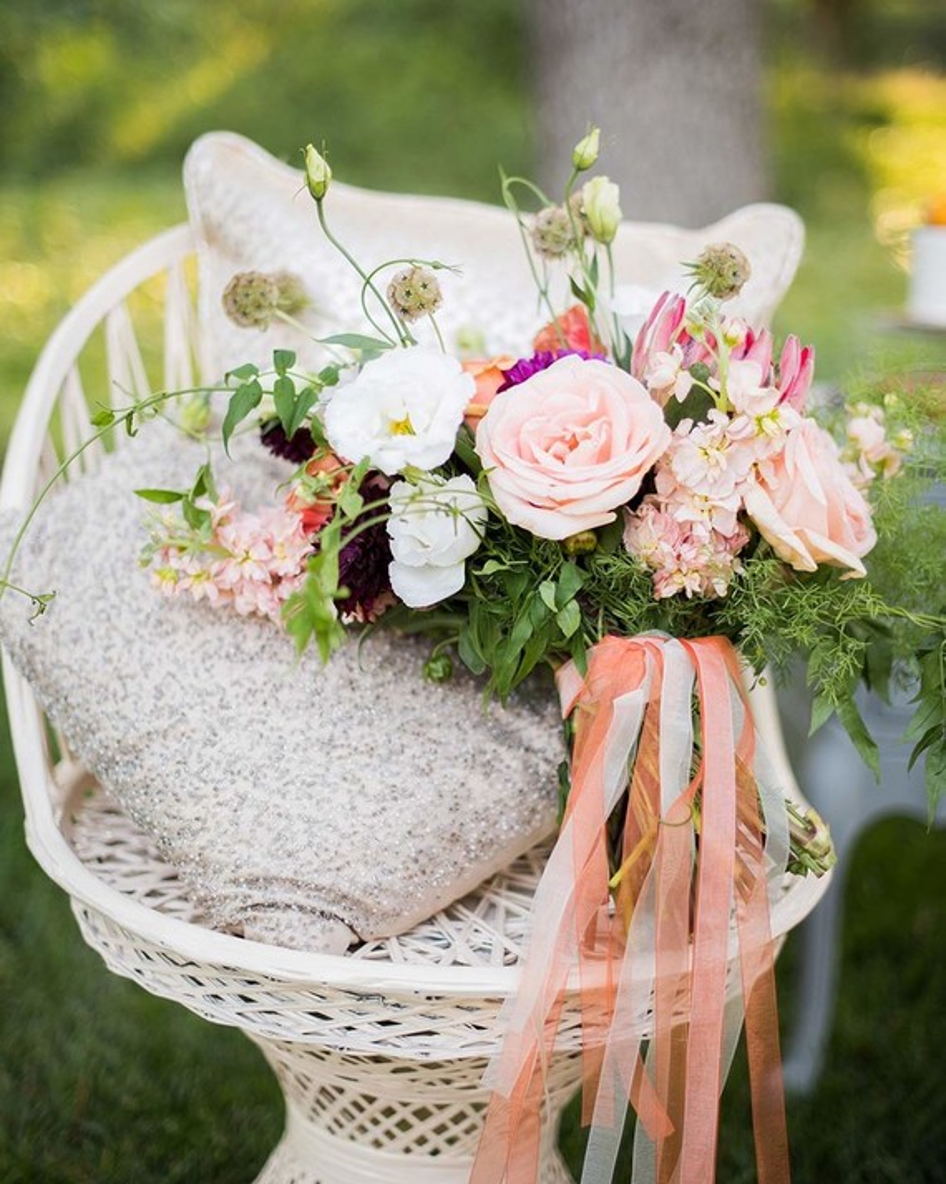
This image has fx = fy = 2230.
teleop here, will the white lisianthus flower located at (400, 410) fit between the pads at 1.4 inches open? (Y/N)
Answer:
N.
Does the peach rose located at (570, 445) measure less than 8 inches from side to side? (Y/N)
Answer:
Y.
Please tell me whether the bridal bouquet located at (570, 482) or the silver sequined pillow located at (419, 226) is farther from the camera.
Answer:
The silver sequined pillow.
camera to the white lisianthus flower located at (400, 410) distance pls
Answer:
Approximately 44.4 inches.
